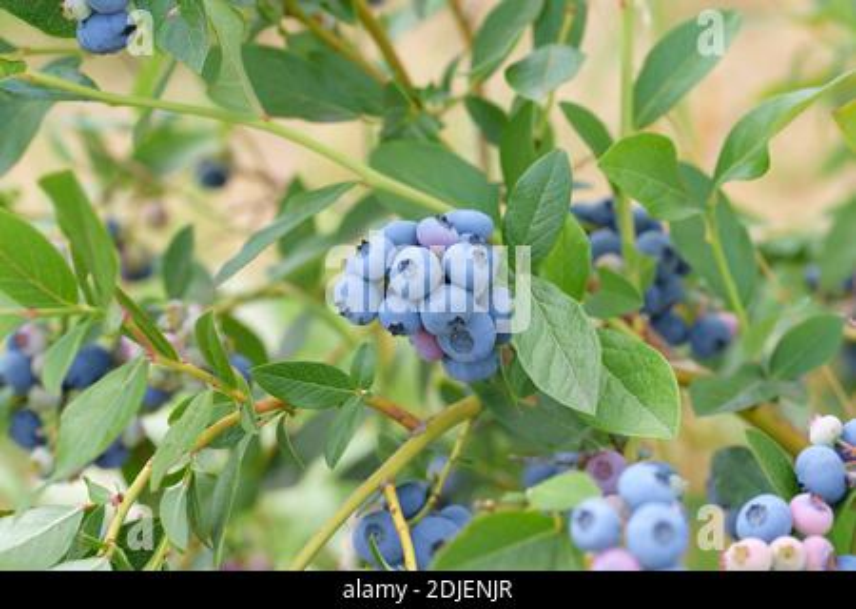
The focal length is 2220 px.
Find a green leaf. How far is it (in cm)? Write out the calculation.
Position in the image: (508, 545)
Edge pixels: (438, 552), (567, 541)
Apparent span = √((567 - 438)² + (552 - 541)²) = 129 px
Physical span ≈ 3.2 cm
Distance from the camera = focal length · physical span / apparent span = 2220 · 3.2 / 129 = 55.1 cm
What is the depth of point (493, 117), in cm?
78.4
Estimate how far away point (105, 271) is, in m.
0.622
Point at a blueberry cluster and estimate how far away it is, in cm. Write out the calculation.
Position in the image: (432, 290)
Edge pixels: (362, 242), (506, 339)
Apparent span = √((506 - 362)² + (339 - 242)²) = 174 px
Physical span ≈ 4.6 cm
Distance from the camera = focal length · physical span / apparent span = 2220 · 4.6 / 174 = 58.7 cm
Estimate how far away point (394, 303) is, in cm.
57.7
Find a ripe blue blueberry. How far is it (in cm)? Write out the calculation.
Position in the image: (657, 535)
Edge pixels: (657, 503), (659, 568)
Apparent span = √((659 - 657)² + (568 - 503)²) = 65 px
Physical span ≈ 1.5 cm
Distance from the camera = focal length · physical span / apparent span = 2220 · 1.5 / 65 = 51.2 cm
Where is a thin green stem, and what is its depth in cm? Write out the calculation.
Position in the image: (248, 122)
Edge pixels: (16, 77), (449, 206)
Apparent span = √((449 - 16)² + (206 - 77)²) = 452 px
Physical span ≈ 13.3 cm
Distance from the camera = focal length · physical span / apparent span = 2220 · 13.3 / 452 = 65.3 cm
